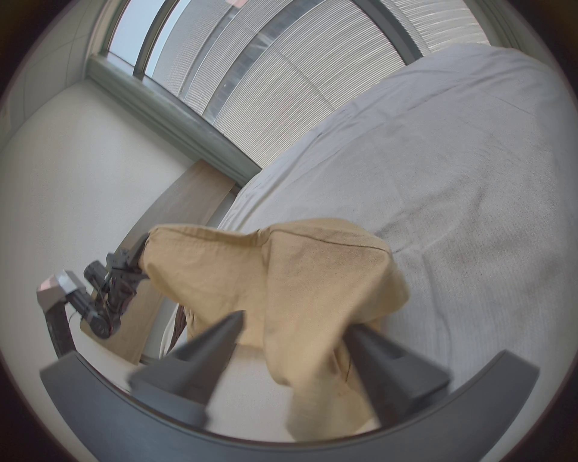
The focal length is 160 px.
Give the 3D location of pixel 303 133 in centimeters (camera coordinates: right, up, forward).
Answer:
(10.8, 71.8, 102.6)

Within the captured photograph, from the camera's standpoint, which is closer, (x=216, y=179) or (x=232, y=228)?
(x=232, y=228)

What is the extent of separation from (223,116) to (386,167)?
4.476ft

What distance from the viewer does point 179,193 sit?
38.58 inches

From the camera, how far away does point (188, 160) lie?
118.6 centimetres

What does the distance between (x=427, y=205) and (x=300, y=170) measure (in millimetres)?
402

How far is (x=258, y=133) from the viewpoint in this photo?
3.603ft

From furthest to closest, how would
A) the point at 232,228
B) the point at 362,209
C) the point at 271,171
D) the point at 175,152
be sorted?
the point at 175,152 > the point at 271,171 > the point at 232,228 > the point at 362,209

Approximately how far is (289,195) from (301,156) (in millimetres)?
259

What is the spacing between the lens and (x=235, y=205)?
1.072 meters

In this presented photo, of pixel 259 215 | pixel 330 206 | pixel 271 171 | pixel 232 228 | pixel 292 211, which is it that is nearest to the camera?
pixel 330 206

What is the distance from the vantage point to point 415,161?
0.160 metres

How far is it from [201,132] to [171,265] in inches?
48.79

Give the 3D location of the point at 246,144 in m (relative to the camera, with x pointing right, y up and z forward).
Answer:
(-0.355, 0.732, 1.186)

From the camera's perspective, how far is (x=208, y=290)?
19.1 cm

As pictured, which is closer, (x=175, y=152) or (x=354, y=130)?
(x=354, y=130)

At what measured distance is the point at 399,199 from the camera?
6.10 inches

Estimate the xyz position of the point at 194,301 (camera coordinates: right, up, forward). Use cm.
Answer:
(-12.9, -9.6, 18.3)

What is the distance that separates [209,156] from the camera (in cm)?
114.7

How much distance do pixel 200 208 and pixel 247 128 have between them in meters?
0.727

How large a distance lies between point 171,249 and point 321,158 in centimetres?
40.9

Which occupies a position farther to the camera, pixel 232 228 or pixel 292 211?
pixel 232 228

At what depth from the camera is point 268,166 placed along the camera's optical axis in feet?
3.598
